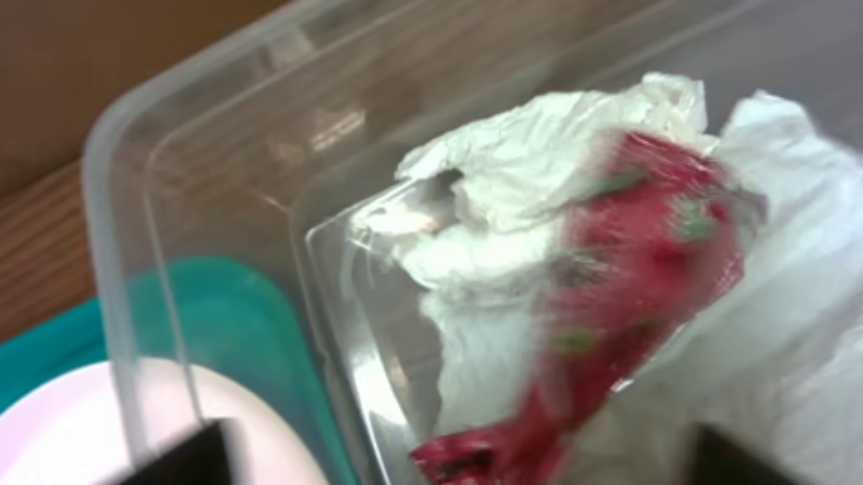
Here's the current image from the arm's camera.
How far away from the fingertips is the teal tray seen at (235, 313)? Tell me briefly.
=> I'd put it at 0.156 metres.
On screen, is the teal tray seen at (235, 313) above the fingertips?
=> Yes.
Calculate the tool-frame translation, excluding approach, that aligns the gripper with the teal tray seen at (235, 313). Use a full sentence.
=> It's 0.085 metres to the left and 0.050 metres down in the gripper's frame.
